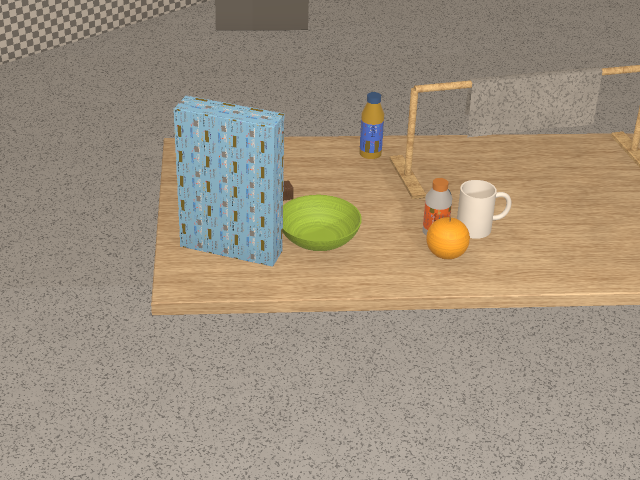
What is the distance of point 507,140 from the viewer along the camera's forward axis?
2.590 m

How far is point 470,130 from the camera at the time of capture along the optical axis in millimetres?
2395

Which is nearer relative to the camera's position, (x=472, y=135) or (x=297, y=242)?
(x=297, y=242)

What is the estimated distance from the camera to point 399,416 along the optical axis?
301.5 cm

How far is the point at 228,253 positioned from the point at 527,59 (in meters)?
2.889

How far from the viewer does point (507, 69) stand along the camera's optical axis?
4.694 metres

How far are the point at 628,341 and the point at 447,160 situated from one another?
109.0 cm

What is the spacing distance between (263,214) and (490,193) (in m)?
0.467

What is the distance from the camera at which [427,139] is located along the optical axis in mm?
2583

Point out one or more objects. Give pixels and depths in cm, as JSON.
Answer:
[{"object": "bowl", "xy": [320, 222], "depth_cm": 228.5}]

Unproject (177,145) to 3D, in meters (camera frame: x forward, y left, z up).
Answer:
(2.087, 0.257, 0.170)

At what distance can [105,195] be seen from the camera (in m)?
3.838

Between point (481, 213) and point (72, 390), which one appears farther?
point (72, 390)

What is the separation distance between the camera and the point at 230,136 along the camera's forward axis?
2.040 meters

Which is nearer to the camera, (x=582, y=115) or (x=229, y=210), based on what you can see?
(x=229, y=210)

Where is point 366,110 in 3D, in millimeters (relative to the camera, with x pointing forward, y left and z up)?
(2452, -98, 274)

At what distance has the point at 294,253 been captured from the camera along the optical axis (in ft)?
7.250

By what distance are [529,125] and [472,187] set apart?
0.799 ft
